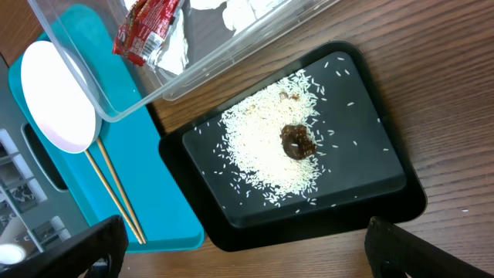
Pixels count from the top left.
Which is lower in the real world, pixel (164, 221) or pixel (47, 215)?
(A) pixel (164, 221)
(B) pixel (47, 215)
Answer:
(A)
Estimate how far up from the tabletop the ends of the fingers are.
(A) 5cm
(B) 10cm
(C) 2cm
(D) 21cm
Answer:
(D)
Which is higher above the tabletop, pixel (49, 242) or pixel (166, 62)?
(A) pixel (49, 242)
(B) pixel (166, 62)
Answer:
(A)
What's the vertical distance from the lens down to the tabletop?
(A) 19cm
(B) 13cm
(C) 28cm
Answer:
(C)
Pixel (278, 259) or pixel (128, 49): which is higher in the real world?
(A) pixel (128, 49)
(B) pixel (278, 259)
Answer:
(A)
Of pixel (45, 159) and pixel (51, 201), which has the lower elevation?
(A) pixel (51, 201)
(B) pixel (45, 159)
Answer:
(B)
